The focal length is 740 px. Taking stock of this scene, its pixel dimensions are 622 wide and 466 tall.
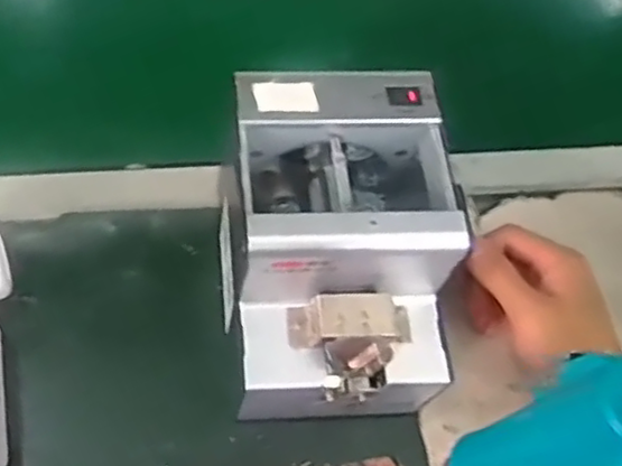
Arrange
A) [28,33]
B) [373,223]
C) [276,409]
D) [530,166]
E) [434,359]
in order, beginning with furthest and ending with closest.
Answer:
[28,33]
[530,166]
[276,409]
[434,359]
[373,223]

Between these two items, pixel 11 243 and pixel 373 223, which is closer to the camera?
pixel 373 223

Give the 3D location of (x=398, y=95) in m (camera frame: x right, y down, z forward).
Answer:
(0.051, -0.082, 0.450)

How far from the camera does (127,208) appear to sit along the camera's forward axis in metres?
0.539

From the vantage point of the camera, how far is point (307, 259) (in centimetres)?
41.0

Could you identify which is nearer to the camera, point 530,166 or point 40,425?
point 40,425

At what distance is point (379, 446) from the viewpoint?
19.61 inches

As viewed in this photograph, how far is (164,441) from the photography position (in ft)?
1.560

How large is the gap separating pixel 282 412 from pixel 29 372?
0.173m

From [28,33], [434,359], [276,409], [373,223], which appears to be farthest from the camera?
[28,33]

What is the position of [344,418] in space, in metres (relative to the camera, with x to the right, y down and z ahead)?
(0.021, 0.125, 0.501)

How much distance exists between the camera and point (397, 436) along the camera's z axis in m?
0.503

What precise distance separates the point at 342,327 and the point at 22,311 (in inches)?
9.09

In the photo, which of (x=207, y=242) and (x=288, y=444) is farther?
(x=207, y=242)

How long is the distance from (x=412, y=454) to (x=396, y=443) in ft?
0.043

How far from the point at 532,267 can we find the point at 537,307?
0.122 feet

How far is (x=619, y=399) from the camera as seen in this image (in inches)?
10.46

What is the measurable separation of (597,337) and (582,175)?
7.14 inches

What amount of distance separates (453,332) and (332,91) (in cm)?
20.4

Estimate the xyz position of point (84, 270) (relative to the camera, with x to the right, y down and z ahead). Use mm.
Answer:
(-163, 27, 516)

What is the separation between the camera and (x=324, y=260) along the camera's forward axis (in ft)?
1.349

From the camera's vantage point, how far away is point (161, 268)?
53.2 cm

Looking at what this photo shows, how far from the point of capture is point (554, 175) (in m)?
0.623
